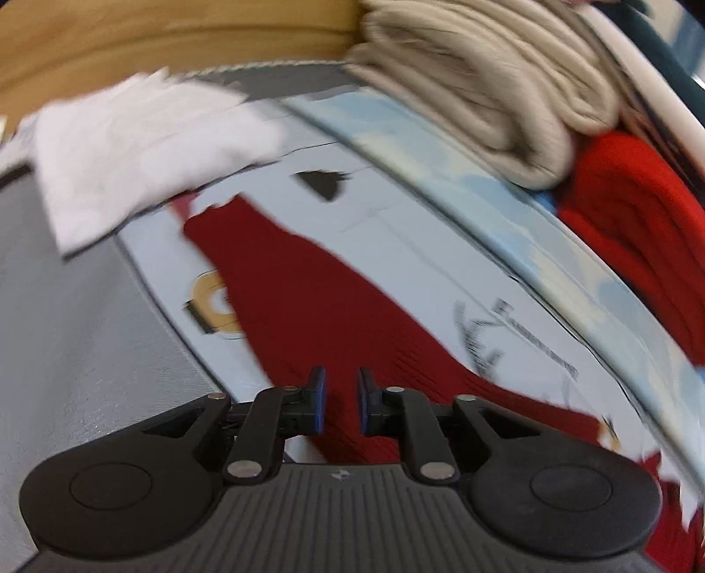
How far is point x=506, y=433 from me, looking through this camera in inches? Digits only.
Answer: 3.1
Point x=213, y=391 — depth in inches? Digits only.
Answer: 7.7
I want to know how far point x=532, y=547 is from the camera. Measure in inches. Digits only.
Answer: 1.4
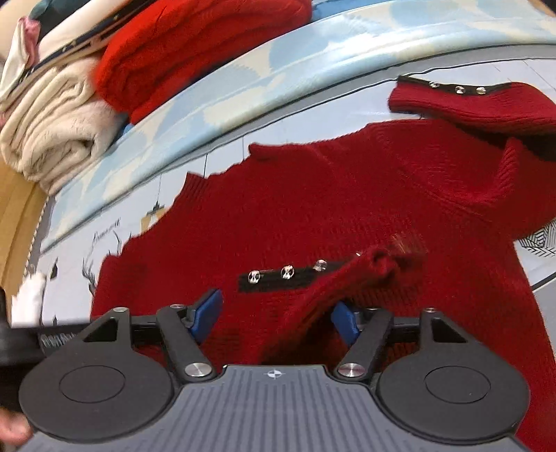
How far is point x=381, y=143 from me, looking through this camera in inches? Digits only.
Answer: 9.7
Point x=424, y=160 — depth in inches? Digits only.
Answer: 8.7
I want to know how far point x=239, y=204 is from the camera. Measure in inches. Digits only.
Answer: 11.8
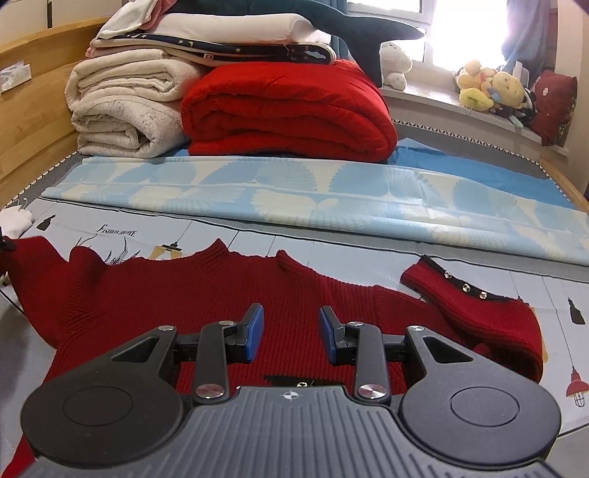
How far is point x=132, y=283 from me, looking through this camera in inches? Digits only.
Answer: 14.2
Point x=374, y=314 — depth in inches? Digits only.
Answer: 12.9
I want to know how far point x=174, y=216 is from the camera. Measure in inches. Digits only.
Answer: 20.3
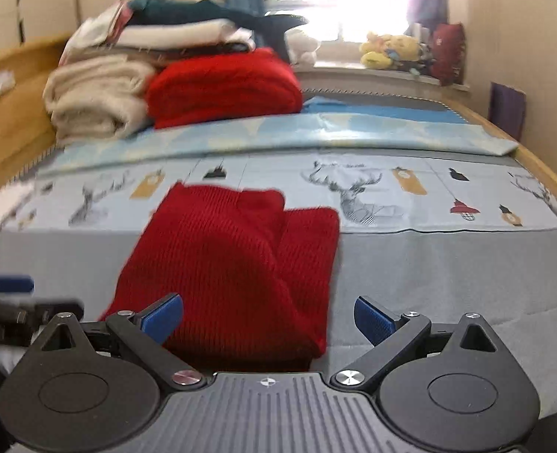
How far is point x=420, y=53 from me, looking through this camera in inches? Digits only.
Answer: 46.1
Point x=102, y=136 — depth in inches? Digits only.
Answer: 37.0
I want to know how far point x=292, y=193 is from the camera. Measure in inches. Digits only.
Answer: 21.6
